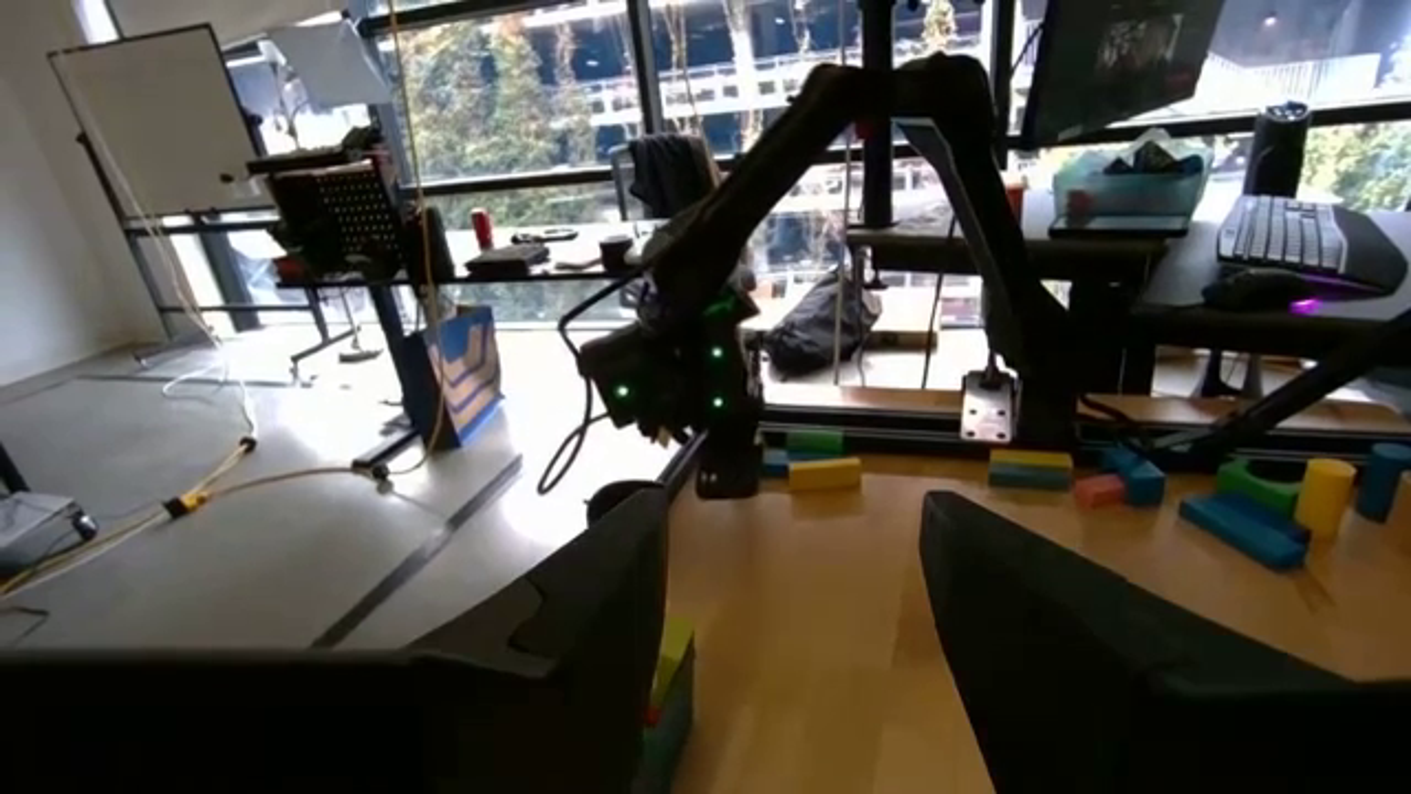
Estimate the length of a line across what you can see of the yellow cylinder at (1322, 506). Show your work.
Actual size ≈ 6.5 cm
Endpoints: (1314, 537), (1334, 460)
Size in the image = √((1334 - 1314)² + (537 - 460)²) = 80 px
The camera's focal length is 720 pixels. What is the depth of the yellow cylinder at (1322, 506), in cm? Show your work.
Distance = focal length × actual size / size in the image = 720 × 6.5 / 80 = 58.5 cm
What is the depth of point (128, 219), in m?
4.132
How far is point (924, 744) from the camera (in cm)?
44.4
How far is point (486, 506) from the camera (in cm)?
251.0
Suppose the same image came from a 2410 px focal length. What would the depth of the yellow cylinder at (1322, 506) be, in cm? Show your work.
Distance = focal length × actual size / size in the image = 2410 × 6.5 / 80 = 195.8 cm
